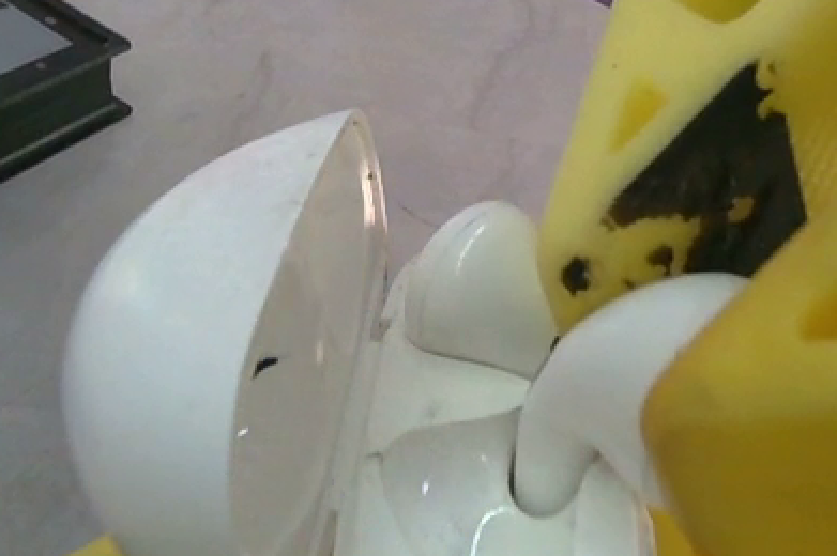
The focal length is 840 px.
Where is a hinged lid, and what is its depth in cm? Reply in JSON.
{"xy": [230, 311], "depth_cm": 5.1}
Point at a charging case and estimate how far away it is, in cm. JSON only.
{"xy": [272, 435], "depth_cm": 5.2}
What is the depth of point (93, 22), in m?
0.40
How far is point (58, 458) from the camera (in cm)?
28.1
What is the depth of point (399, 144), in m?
0.45
